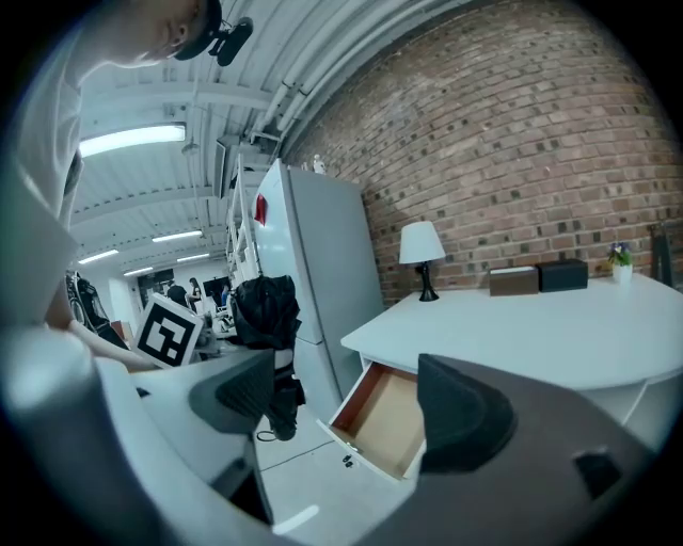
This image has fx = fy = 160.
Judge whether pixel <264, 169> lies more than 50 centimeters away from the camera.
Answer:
Yep
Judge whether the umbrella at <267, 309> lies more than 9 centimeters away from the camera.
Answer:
Yep
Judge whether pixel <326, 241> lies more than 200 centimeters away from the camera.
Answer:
Nope
